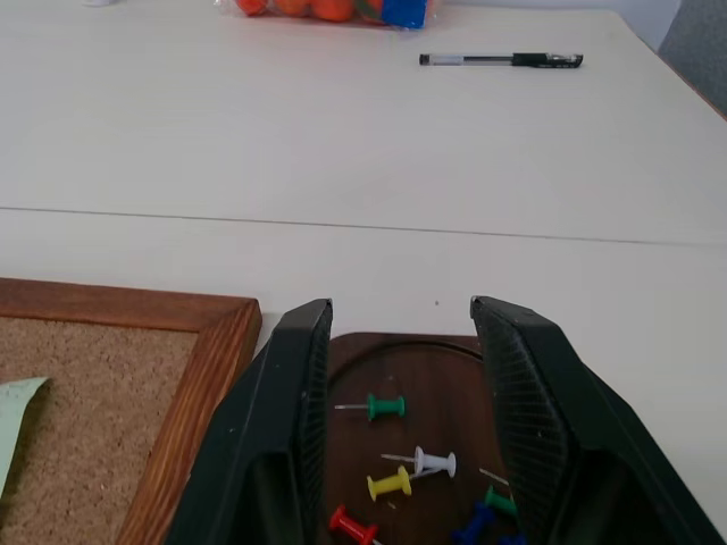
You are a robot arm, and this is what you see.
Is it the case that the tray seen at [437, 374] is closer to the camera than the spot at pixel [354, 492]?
no

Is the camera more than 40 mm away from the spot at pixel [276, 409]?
yes

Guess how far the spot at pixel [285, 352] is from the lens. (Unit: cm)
Roughly 7.2 cm.

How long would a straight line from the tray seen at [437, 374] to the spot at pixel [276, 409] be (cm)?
Around 11.4 cm, point to point.

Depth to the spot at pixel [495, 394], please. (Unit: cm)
8.7 cm or so.

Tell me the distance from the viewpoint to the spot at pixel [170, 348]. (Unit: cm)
Depth: 16.7 cm.

